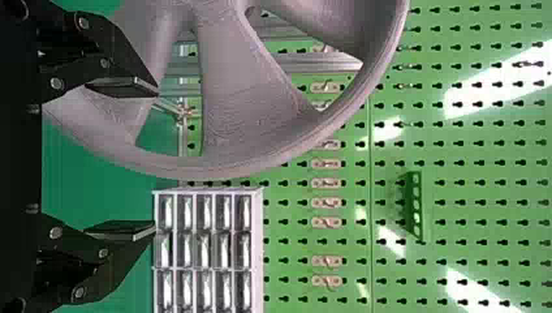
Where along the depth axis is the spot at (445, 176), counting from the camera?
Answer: about 27.7 in
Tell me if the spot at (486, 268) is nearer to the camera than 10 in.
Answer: no
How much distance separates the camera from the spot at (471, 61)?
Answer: about 28.0 in
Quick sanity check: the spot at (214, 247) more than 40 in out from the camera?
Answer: no
